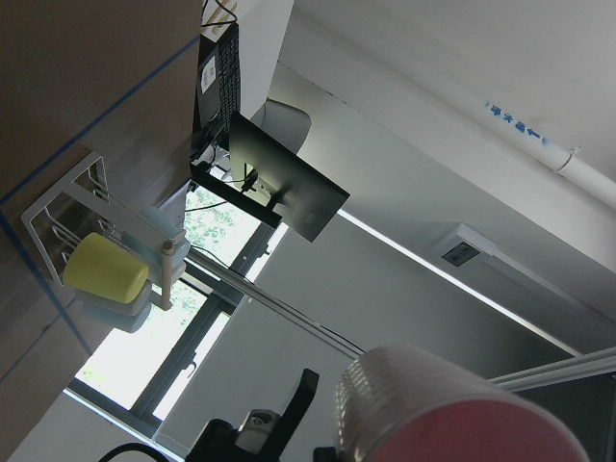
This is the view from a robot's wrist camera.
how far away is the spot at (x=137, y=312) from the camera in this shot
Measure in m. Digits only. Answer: 0.65
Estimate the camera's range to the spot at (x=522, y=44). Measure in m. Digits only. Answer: 2.37
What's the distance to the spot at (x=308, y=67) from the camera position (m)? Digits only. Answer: 2.32
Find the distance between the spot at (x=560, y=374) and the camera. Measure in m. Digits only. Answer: 0.93
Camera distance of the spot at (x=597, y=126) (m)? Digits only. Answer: 2.50
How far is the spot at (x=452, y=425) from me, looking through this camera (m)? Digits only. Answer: 0.19
